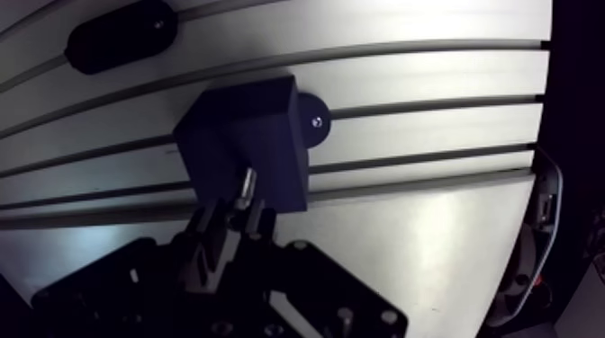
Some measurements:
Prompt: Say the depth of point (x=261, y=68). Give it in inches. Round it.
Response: 10 inches.

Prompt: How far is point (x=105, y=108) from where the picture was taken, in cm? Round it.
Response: 27 centimetres.

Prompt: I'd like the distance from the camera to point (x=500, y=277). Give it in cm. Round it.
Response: 36 centimetres.

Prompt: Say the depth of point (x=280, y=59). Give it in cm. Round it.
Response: 25 centimetres.

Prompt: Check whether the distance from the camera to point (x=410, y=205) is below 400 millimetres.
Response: Yes.

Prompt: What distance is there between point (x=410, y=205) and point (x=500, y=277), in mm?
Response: 185 millimetres.

